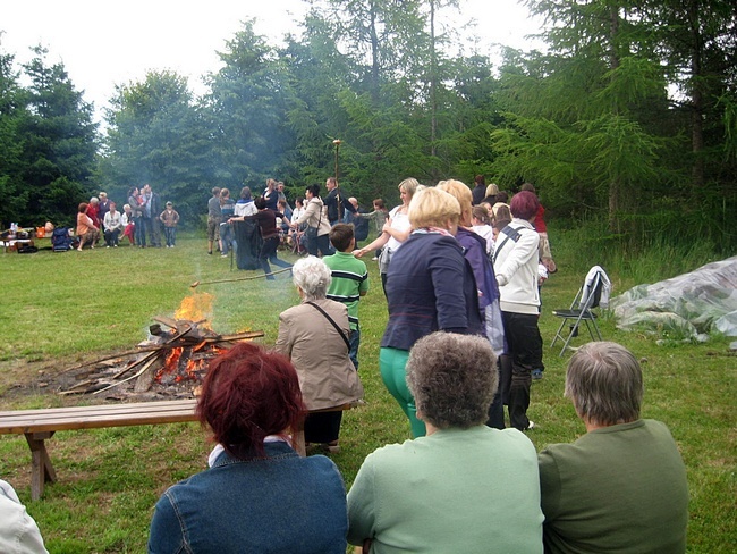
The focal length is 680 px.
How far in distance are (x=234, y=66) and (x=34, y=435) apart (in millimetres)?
26479

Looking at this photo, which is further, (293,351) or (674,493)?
(293,351)

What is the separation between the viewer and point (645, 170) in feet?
41.2

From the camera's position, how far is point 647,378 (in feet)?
22.2

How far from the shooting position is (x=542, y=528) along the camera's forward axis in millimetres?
2199

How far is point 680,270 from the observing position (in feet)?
37.9

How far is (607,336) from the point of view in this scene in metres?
8.62

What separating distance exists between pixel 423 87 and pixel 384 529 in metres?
21.7

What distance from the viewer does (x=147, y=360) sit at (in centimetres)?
685

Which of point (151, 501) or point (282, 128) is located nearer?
point (151, 501)

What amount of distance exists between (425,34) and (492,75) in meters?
4.53

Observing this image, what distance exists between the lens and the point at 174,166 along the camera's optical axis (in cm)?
2741

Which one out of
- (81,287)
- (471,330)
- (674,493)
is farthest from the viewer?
(81,287)

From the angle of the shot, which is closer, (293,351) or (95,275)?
(293,351)

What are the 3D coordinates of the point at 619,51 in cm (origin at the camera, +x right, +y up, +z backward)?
(486, 435, -1314)

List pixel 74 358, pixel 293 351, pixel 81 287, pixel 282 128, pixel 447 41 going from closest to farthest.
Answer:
pixel 293 351
pixel 74 358
pixel 81 287
pixel 447 41
pixel 282 128

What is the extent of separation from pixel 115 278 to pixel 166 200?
542 inches

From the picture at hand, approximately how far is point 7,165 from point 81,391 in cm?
2496

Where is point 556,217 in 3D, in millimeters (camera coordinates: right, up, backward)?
(4800, 1523, -17375)

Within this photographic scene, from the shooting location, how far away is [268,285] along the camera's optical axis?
1328 centimetres

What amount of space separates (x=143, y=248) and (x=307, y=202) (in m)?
9.60

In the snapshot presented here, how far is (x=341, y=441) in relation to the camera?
5.30 meters

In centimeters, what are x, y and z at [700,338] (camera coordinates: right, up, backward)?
(399, -74, -817)
